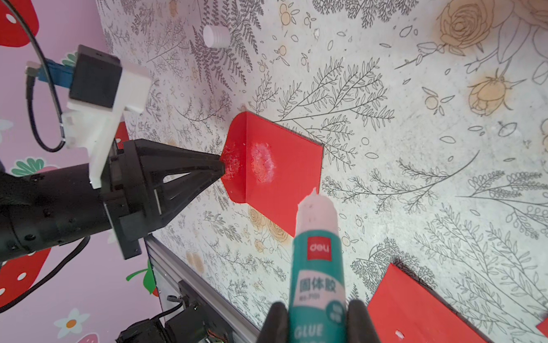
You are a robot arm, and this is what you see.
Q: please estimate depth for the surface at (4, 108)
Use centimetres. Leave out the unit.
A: 61.9
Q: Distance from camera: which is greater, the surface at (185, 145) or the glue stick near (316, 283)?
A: surface at (185, 145)
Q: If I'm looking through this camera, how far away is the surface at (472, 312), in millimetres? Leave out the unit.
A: 175
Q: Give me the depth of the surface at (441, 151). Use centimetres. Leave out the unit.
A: 16.3
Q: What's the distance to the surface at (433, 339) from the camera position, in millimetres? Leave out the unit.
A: 203
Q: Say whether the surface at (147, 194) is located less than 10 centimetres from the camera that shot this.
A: no
